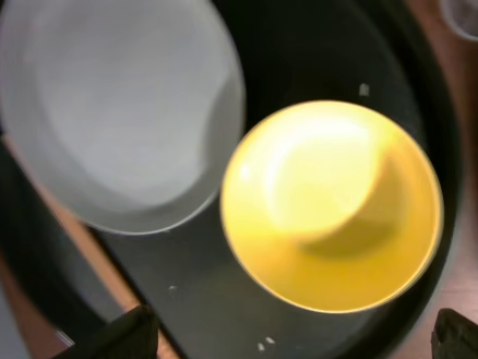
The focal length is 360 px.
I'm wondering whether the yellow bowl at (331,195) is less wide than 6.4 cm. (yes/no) No.
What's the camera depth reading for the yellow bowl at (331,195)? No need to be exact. About 24 cm.
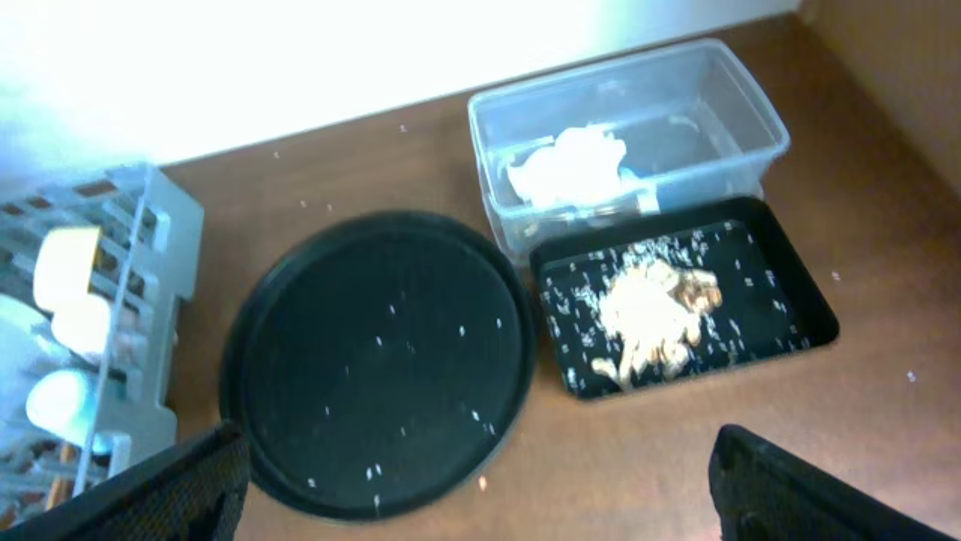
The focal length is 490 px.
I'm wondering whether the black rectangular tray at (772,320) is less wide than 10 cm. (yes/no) No.
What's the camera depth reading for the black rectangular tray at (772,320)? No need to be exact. About 51 cm.
